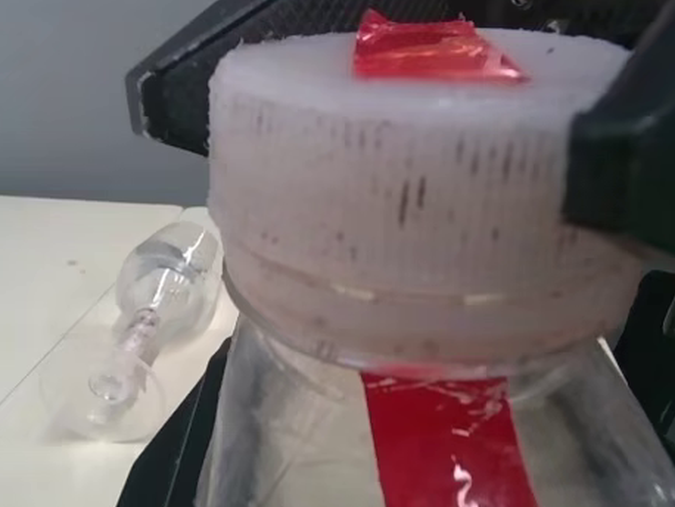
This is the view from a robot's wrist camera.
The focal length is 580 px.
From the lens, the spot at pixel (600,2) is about ten centimetres away.
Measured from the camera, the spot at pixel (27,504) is twenty-nine centimetres away.
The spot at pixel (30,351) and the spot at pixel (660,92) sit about forty-four centimetres from each other.
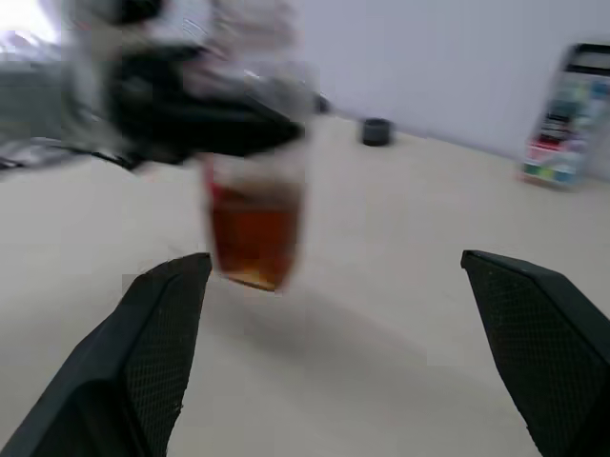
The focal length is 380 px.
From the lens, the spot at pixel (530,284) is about seven centimetres away.
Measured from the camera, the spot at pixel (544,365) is seven centimetres away.
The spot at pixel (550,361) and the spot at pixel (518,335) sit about one centimetre from each other.
